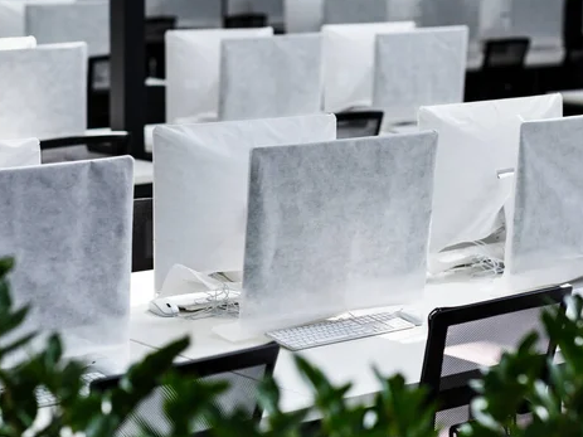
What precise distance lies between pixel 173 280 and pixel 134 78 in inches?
151

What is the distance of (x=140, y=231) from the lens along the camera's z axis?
5044 millimetres

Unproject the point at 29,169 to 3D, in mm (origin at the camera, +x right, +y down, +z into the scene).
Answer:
(-463, -87, 3444)

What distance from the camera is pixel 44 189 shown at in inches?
137

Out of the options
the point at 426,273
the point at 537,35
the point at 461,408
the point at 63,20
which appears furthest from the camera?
the point at 537,35

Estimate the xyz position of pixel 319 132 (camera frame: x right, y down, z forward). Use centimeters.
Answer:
(6, -19, 437)

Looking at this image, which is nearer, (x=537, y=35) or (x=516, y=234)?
(x=516, y=234)

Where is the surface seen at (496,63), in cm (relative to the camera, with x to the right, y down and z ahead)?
(133, -100, 1258)

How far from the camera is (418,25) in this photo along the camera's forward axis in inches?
554

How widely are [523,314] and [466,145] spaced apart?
3.71ft

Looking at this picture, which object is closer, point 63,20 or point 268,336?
point 268,336

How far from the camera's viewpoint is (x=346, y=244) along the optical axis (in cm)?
408

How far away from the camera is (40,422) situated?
319cm

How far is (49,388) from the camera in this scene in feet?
4.54

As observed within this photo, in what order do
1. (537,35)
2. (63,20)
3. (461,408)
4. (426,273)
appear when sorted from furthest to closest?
(537,35), (63,20), (426,273), (461,408)

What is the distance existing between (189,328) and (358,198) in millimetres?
474

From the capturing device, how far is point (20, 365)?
144 centimetres

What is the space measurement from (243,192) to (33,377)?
277 centimetres

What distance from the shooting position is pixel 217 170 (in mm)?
4092

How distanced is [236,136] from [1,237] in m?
0.85

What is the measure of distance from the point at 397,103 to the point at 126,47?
1297 mm

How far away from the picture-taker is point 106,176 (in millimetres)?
3573

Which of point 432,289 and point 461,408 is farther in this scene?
point 432,289
